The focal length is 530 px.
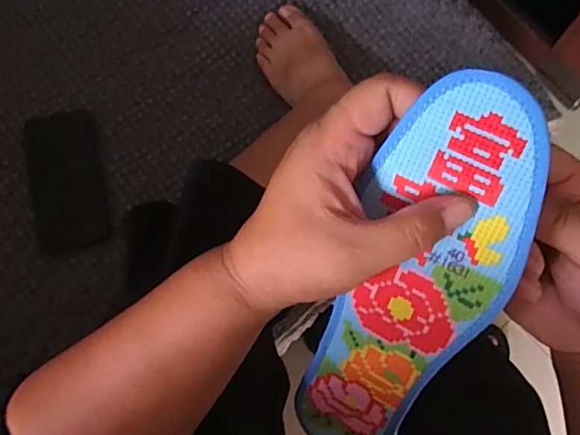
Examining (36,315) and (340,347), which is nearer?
(340,347)

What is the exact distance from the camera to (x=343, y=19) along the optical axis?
26.76 inches

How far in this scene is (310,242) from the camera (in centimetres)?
22.5

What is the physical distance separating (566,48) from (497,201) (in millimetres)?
949

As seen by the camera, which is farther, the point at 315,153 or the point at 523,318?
the point at 523,318

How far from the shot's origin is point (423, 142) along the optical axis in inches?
8.84

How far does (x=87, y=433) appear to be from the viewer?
25.6cm

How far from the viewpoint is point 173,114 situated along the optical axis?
0.65 meters

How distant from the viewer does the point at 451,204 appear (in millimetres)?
218

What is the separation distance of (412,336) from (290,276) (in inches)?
2.90

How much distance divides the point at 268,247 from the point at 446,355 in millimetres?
101

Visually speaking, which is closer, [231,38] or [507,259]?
[507,259]

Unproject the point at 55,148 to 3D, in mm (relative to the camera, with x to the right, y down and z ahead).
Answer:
(-268, -79, 616)

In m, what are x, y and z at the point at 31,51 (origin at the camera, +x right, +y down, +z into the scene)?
(-0.315, -0.204, 0.656)

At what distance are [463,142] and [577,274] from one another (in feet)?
0.28

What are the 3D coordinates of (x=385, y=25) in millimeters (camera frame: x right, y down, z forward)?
(124, -247, 675)

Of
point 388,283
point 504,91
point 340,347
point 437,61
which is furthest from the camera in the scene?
point 437,61

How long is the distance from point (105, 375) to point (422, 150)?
0.598 feet

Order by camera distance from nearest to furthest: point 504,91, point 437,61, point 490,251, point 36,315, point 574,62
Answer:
point 504,91, point 490,251, point 36,315, point 437,61, point 574,62

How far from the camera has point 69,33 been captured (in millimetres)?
670

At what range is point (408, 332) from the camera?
10.26 inches

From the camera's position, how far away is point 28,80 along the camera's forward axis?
64.4cm

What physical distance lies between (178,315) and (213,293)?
21 millimetres
